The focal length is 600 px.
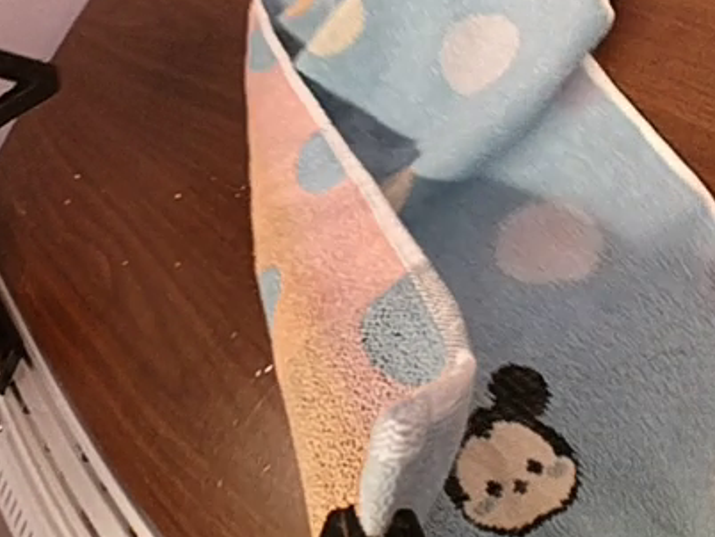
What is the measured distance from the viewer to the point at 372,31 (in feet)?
0.99

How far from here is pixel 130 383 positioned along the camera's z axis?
361 millimetres

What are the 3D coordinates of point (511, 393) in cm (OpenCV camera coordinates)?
(5.9, 4.9, 22.7)

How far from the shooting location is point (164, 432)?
1.101 ft

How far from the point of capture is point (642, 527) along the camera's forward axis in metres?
0.19

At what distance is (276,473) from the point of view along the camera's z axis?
28.9 centimetres

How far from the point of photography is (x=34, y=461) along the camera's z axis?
39.5cm

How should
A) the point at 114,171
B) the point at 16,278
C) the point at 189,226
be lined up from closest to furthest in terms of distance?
1. the point at 189,226
2. the point at 114,171
3. the point at 16,278

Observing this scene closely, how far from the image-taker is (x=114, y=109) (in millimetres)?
460

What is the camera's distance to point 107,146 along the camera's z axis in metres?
0.45

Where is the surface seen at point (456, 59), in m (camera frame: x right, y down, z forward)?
(0.048, -0.102, 0.280)

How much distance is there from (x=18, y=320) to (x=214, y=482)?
0.873ft

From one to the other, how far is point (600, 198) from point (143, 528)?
0.31m

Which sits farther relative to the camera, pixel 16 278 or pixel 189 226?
pixel 16 278

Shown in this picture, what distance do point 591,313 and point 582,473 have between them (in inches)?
2.44

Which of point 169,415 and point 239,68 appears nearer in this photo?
point 169,415

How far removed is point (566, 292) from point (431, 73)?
0.13 metres

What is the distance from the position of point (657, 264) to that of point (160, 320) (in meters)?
0.28

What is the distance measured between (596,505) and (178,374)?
240 mm

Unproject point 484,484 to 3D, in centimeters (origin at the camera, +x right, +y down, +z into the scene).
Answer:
(4.8, 8.3, 21.7)

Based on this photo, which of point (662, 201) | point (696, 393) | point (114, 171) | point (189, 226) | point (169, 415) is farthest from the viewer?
point (114, 171)

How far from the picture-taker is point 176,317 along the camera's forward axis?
354 mm
